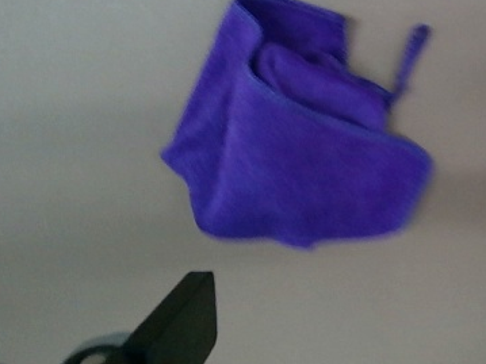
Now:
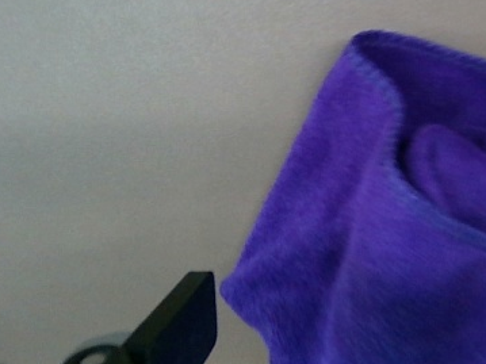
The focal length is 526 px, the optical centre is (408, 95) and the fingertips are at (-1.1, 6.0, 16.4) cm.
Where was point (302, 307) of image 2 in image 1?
[209, 161]
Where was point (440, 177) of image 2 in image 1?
[277, 75]
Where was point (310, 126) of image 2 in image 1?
[214, 50]
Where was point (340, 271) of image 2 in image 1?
[227, 135]
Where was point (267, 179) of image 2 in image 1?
[189, 85]
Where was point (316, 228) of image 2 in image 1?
[217, 112]
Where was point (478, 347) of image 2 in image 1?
[311, 179]
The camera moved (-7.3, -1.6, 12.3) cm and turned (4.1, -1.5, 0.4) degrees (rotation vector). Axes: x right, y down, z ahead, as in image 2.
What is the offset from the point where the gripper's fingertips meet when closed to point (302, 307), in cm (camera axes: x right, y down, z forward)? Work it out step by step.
Match in image 1: (209, 161)
Lens distortion: small
Without the rotation = (209, 161) rotated by (-4.1, 1.5, -0.4) degrees = (223, 200)
Disparity in y = 200 − 307 = -107 px
Pixels from centre = 200 − 95 = 105 px
Depth = (focal length × move down − pixels from centre × move ahead) ÷ disparity = (526 × (-1.6) − 105 × 12.3) ÷ (-107) = (-841.6 − 1291.5) ÷ (-107) = -2133.1 ÷ (-107) = 19.9 cm
Right of the camera = (x − centre x) × depth ÷ focal length = (302 − 408) × 19.9 ÷ 526 = -4.0 cm
Down from the camera = (y − centre y) × depth ÷ focal length = (307 − 95) × 19.9 ÷ 526 = 8.0 cm
From the fingertips = (right, down, depth) − fingertips = (-4.0, 8.0, 19.9) − (-1.1, 6.0, 16.4) = (-2.9, 2.0, 3.5) cm
Between the fingers? no
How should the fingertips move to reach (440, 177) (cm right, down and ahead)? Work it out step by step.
Match in image 1: (277, 75)
Lens distortion: small
Without the rotation = (277, 75) rotated by (-4.1, 1.5, -0.4) degrees = (292, 114)
Disparity in x = 292 − 440 = -148 px
Pixels from centre = 292 − 408 = -116 px
Depth = (focal length × move right − pixels from centre × move ahead) ÷ disparity = (526 × (-7.3) − (-116) × 12.3) ÷ (-148) = (-3839.8 − (-1426.8)) ÷ (-148) = -2413 ÷ (-148) = 16.3 cm
Right of the camera = (x − centre x) × depth ÷ focal length = (440 − 408) × 16.3 ÷ 526 = 1.0 cm
Down from the camera = (y − centre y) × depth ÷ focal length = (177 − 95) × 16.3 ÷ 526 = 2.5 cm
From the fingertips = (right, down, depth) − fingertips = (1.0, 2.5, 16.3) − (-1.1, 6.0, 16.4) = (2.1, -3.5, -0.1) cm
Between the fingers? no
